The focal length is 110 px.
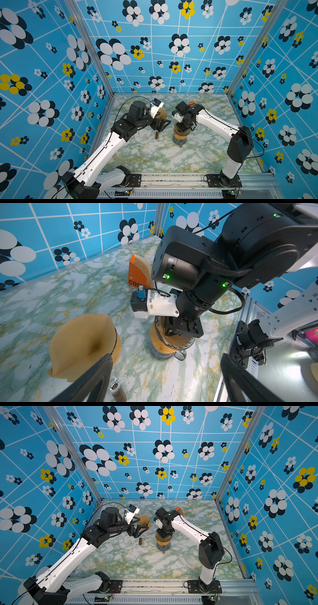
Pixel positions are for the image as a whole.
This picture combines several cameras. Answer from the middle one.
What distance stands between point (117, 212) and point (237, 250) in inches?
24.05

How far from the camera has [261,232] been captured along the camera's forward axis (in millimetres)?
111

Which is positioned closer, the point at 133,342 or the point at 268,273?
the point at 268,273

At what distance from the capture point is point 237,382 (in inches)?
2.90

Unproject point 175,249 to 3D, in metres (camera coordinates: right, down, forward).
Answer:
(0.011, -0.051, 0.132)

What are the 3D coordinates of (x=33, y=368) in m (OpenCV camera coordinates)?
(-0.340, 0.175, 0.287)

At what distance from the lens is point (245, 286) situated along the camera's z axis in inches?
5.75

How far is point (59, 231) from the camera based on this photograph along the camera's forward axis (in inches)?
16.25

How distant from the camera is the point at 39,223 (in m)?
0.36

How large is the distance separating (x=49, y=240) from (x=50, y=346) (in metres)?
0.43

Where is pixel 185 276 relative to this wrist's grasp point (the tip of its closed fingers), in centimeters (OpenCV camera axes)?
(2.8, -7.5, 5.7)

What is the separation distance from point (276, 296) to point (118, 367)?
0.81m

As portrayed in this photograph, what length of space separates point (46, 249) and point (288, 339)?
3.761 feet

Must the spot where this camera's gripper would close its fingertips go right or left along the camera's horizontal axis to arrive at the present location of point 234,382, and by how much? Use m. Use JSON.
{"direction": "right", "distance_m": 0.049}

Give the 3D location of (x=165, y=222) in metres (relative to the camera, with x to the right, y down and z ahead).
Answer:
(-0.007, -0.467, 0.773)

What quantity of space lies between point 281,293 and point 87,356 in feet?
2.80

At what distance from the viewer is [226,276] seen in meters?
0.15

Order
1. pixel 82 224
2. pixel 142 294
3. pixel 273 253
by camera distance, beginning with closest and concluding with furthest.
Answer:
pixel 273 253 → pixel 142 294 → pixel 82 224

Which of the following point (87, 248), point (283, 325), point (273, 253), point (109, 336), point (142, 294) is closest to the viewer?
point (273, 253)

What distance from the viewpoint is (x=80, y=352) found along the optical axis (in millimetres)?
210

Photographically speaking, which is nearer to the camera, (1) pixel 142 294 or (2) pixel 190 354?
(1) pixel 142 294

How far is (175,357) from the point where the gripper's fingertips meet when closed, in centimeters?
33.2

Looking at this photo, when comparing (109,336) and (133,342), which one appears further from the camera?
(133,342)

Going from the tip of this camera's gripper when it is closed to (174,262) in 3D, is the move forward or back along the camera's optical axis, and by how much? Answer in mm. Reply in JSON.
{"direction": "forward", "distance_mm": 46}

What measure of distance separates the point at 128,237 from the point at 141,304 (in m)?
0.61

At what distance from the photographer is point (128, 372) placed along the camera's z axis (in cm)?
33.0

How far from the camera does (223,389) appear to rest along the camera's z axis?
0.37 m
